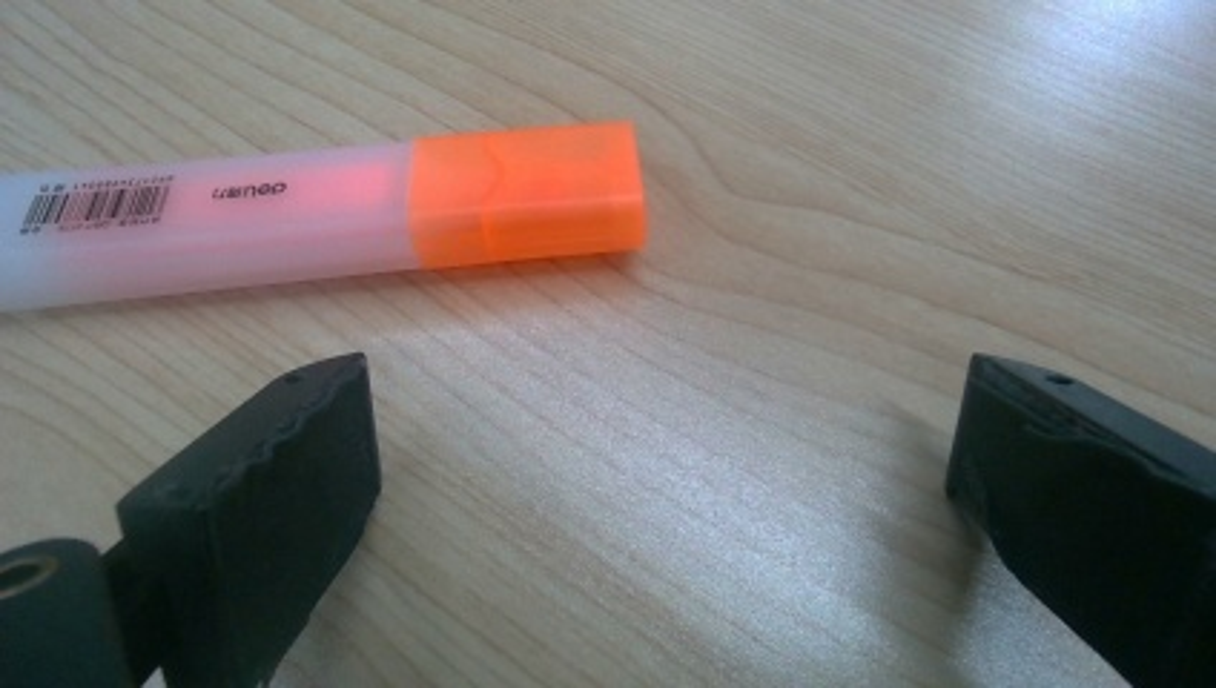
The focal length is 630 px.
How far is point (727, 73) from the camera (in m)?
0.141
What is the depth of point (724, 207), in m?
0.123
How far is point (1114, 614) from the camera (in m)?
0.063
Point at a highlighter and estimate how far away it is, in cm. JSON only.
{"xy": [463, 199], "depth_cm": 10.4}
